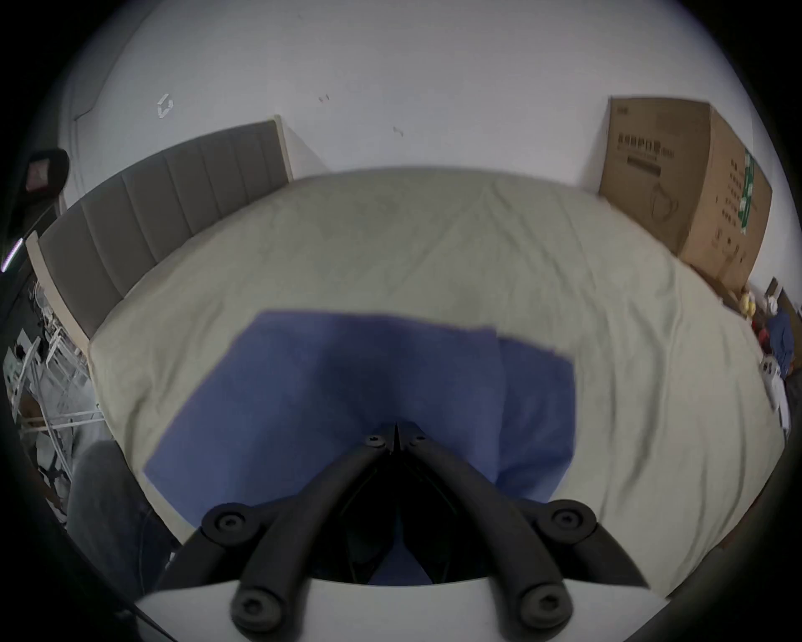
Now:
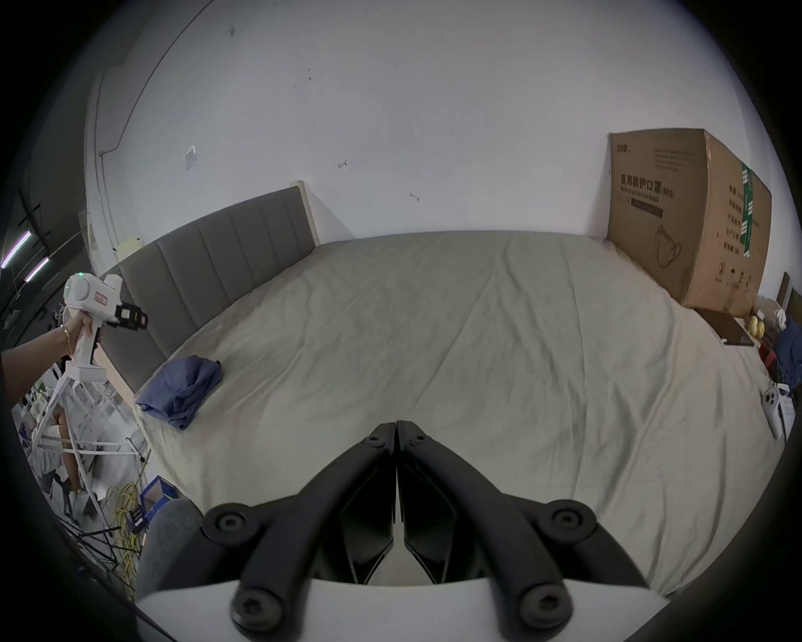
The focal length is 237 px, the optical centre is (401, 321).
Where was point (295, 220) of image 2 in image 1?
[268, 154]
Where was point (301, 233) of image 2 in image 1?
[274, 166]
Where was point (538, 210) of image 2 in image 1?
[530, 155]
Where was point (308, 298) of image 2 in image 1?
[273, 217]
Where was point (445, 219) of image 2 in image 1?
[430, 155]
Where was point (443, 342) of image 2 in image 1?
[427, 243]
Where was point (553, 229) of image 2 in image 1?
[544, 177]
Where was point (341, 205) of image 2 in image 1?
[319, 139]
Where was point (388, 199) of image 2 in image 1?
[370, 133]
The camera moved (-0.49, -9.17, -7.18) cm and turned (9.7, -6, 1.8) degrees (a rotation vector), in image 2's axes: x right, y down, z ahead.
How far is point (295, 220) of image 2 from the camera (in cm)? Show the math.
Same point in image 1: (268, 154)
Lens distortion: too large to triangulate
Estimated depth ≈ 104.7 cm
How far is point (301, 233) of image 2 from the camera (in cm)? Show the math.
Same point in image 1: (274, 166)
Lens distortion: too large to triangulate
Estimated depth ≈ 109.7 cm
